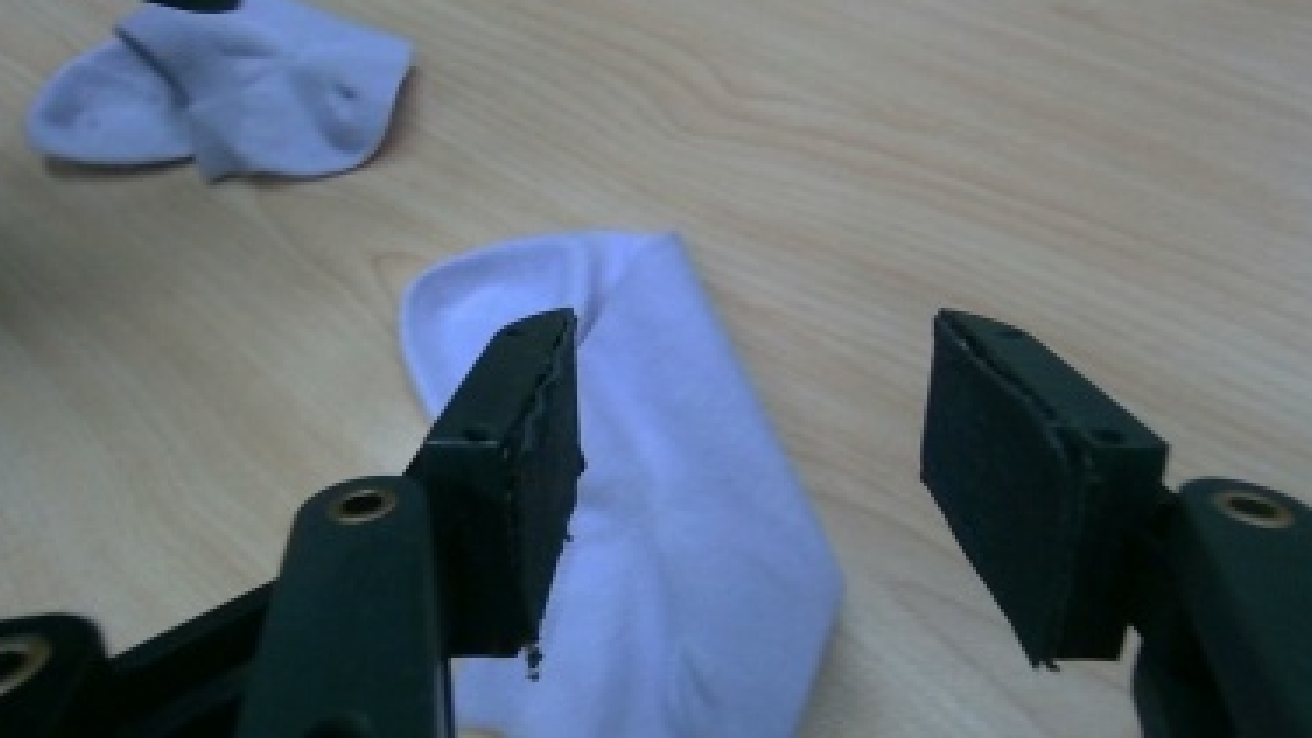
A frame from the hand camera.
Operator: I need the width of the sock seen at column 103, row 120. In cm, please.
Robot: 4.4
